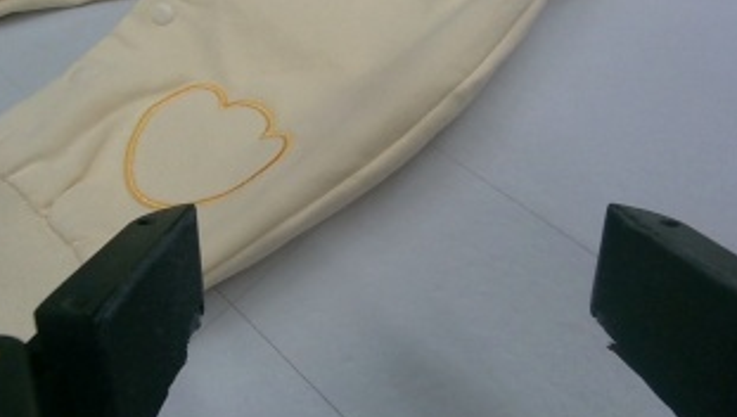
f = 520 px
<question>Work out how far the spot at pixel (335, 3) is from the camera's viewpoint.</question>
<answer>0.225 m.</answer>
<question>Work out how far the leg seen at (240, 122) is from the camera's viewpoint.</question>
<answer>0.193 m.</answer>
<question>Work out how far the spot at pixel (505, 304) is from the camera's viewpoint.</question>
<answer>0.165 m.</answer>
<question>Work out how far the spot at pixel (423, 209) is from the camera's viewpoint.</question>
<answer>0.183 m.</answer>
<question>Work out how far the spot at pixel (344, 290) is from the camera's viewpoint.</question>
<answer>0.167 m.</answer>
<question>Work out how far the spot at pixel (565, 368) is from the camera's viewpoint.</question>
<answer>0.154 m.</answer>
